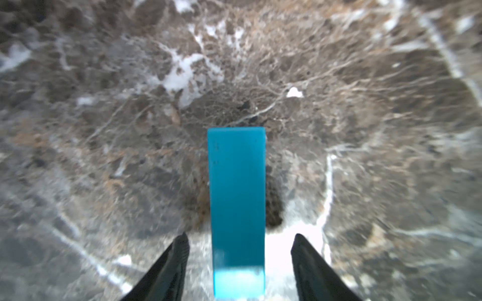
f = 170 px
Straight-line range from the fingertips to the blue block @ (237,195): 3 cm.
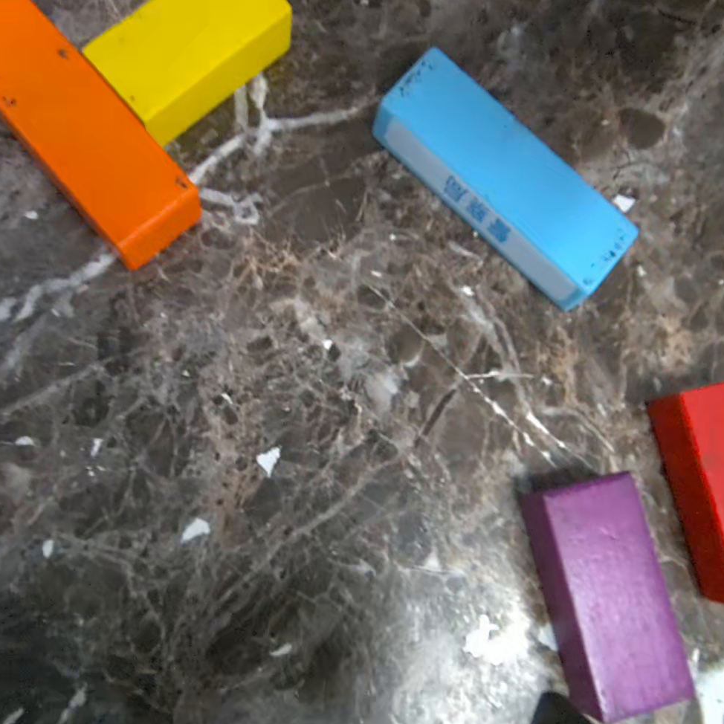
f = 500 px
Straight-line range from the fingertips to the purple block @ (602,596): 9 cm.
